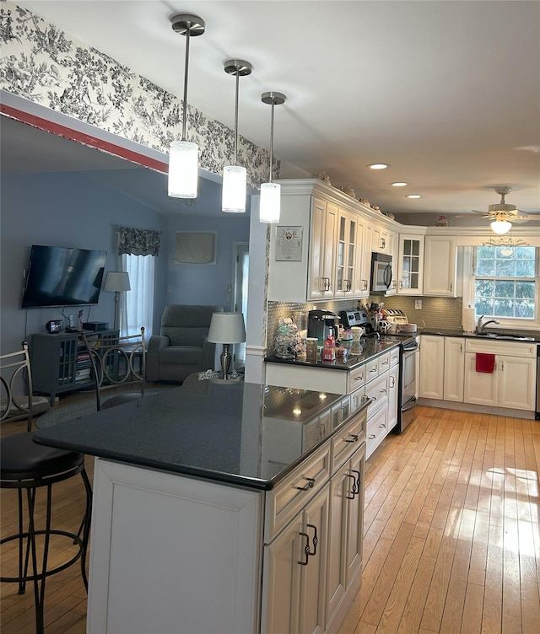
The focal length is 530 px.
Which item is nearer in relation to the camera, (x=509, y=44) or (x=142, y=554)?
(x=142, y=554)

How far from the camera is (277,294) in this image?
4.04m

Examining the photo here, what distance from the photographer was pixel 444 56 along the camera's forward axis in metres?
2.25

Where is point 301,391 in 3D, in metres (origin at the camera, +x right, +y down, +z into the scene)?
(0.16, 0.39, 2.76)

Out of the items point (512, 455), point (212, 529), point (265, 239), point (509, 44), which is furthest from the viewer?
point (512, 455)

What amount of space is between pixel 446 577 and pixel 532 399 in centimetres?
392

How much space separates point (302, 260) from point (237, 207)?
175 centimetres

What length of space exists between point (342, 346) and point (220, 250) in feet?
4.91

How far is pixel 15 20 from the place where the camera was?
6.45ft

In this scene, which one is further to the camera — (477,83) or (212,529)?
(477,83)

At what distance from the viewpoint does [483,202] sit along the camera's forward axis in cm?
594

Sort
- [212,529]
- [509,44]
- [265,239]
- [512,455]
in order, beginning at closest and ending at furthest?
[212,529] → [509,44] → [265,239] → [512,455]

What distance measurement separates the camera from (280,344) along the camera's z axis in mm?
4156

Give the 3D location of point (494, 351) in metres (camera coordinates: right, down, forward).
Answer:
(2.64, 0.41, 6.23)

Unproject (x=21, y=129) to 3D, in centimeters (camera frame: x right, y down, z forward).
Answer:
(-101, -77, 217)

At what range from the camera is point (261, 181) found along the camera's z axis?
396 cm

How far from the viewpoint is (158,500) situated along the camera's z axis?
5.65 feet

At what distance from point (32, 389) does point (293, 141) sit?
2322 mm

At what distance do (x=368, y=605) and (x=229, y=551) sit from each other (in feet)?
3.99

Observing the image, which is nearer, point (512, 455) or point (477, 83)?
point (477, 83)

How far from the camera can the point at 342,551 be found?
90.7 inches

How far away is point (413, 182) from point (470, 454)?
2541mm

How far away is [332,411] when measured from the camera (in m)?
2.34
